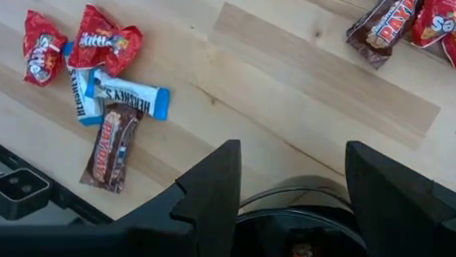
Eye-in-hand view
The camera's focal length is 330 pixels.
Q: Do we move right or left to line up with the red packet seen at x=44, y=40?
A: Left.
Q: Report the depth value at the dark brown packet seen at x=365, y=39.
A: 27.4 cm.
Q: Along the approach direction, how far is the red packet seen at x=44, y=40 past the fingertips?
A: 25.3 cm.
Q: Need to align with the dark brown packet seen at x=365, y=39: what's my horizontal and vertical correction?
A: Right by 6.9 cm, up by 0.9 cm.
